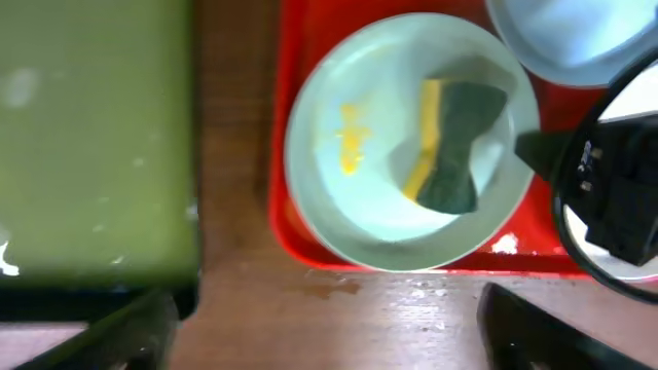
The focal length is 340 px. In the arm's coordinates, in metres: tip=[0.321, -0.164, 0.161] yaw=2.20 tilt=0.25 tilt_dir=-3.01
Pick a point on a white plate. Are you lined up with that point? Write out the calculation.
White plate: at (387, 234)
Spot straight below the gripper: (304, 181)
Offset right in the picture ~ 0.068 m
Offset up in the picture ~ -0.048 m
Picture right, in the arm's axes = (cos(yaw), sin(yaw)) = (cos(2.20), sin(2.20)) = (-0.589, 0.808)
Picture up, in the arm's axes = (-sin(yaw), cos(yaw)) = (-0.808, -0.589)
Move = offset right * picture right + offset up * picture up = 0.068 * (-0.589, 0.808) + (-0.048) * (-0.808, -0.589) = (-0.001, 0.083) m
New position = tip + move = (0.321, -0.164) + (-0.001, 0.083) = (0.320, -0.081) m
Distance to move = sqrt((-0.001)**2 + 0.083**2) = 0.083 m
Lined up (within 0.02 m)? 0.083 >= 0.02, so no
